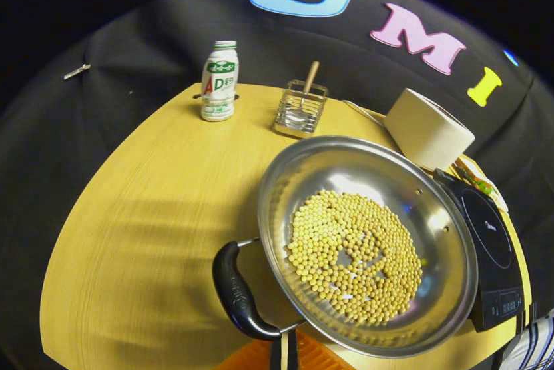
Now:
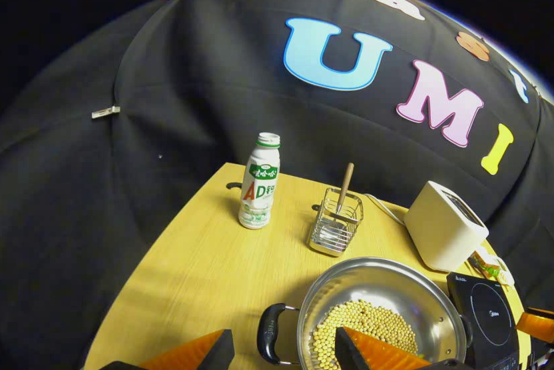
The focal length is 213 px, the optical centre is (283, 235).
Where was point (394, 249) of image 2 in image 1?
[371, 145]
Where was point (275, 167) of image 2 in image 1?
[232, 63]
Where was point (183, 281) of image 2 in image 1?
[140, 170]
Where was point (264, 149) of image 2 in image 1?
[220, 50]
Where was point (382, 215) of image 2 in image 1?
[359, 116]
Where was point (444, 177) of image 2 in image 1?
[426, 95]
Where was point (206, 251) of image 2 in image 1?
[167, 144]
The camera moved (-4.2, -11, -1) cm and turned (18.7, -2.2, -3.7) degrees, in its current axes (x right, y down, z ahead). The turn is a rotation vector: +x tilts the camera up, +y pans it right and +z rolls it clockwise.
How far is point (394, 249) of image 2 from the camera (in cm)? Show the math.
Same point in image 1: (371, 145)
Lens distortion: too large to triangulate
Estimated depth ≈ 46.5 cm
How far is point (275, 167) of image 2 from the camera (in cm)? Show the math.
Same point in image 1: (232, 63)
Lens distortion: too large to triangulate
Estimated depth ≈ 34.5 cm
